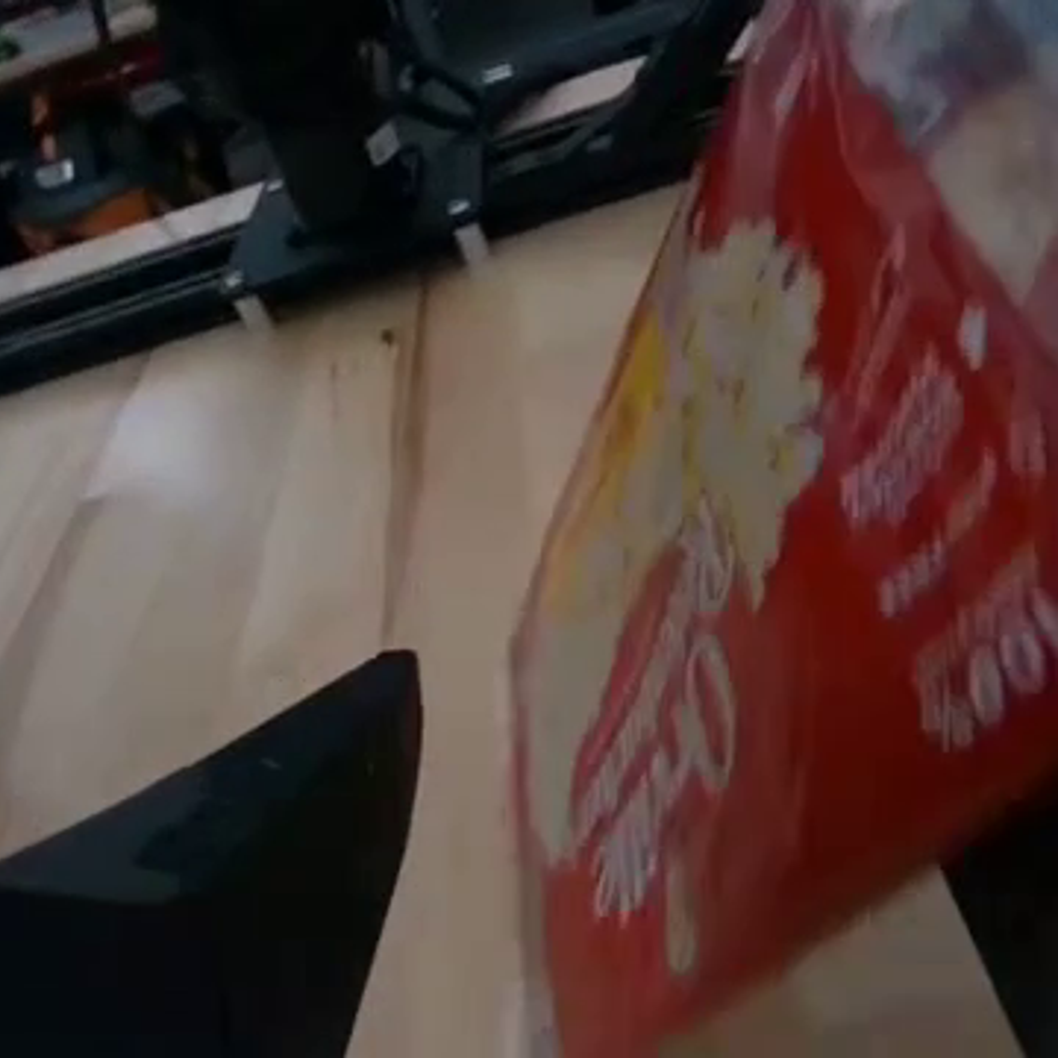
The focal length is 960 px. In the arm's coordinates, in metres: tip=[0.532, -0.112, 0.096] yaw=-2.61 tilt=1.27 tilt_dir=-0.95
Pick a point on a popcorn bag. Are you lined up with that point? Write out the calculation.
Popcorn bag: pixel (1035, 427)
Where the gripper would land if lowered straight down: (682, 704)
Gap right in the picture ≈ 0.034 m
Gap up in the picture ≈ -0.015 m, ignoring height (the point only appears above the landing spot because of the viewpoint)
Picture right, in the arm's axes = (cos(yaw), sin(yaw)) = (cos(-2.61), sin(-2.61)) = (-0.862, -0.507)
Picture up, in the arm's axes = (-sin(yaw), cos(yaw)) = (0.507, -0.862)
Move = gap right × picture right + gap up × picture up = 0.034 × (-0.862, -0.507) + (-0.015) × (0.507, -0.862) = (-0.037, -0.004) m
Goal = tip + move = (0.532, -0.112) + (-0.037, -0.004) = (0.495, -0.116) m
Distance to move = √((-0.037)² + (-0.004)²) = 0.037 m
Lined up (within 0.02 m)? 0.037 ≥ 0.02, so no
